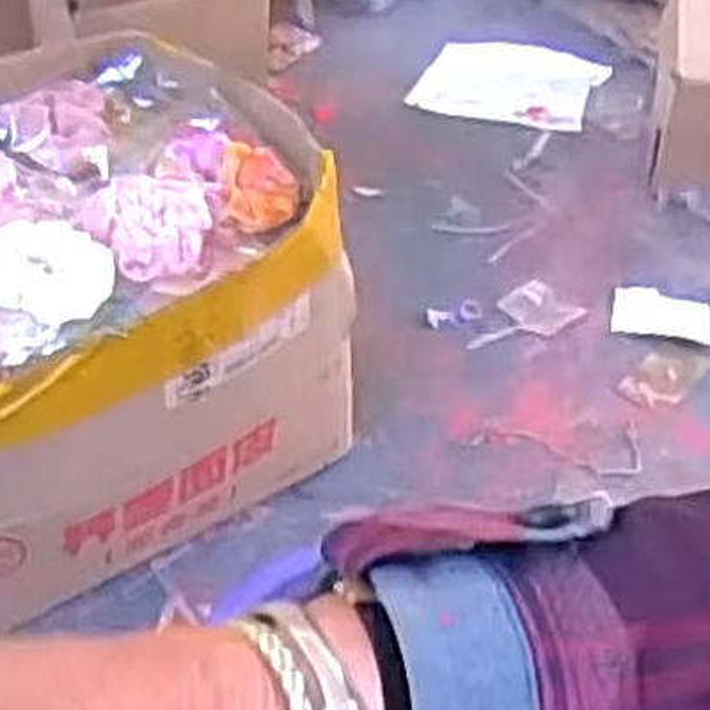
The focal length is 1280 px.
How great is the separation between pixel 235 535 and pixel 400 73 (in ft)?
2.45

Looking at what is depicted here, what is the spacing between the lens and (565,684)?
0.911 feet

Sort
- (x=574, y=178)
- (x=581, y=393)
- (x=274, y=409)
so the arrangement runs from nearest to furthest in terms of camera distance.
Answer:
(x=274, y=409), (x=581, y=393), (x=574, y=178)

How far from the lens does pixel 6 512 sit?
80.6 centimetres

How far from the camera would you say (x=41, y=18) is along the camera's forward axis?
1.39 metres

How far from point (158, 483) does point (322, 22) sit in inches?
37.00

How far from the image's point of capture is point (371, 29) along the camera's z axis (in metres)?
1.67

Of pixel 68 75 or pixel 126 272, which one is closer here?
pixel 126 272

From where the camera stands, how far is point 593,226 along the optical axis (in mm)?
1343

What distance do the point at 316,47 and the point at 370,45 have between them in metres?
0.07

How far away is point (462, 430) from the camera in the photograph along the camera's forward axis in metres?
1.11

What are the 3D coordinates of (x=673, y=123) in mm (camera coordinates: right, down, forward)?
(315, -230, 1311)

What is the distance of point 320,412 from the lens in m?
1.00

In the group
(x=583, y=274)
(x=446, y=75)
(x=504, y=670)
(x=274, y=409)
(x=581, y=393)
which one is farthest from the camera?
(x=446, y=75)

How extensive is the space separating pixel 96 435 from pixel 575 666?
0.57 m

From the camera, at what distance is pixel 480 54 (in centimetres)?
161.7

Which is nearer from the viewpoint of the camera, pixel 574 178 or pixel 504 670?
pixel 504 670

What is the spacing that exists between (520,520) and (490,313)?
0.93m

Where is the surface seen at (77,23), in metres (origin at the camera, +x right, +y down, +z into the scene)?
(-0.291, -0.347, 1.333)

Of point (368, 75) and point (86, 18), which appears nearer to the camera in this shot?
point (86, 18)

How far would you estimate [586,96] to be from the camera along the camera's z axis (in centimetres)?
152.8

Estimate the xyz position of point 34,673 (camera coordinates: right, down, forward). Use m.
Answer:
(-0.063, 0.063, 0.247)

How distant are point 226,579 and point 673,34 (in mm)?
768
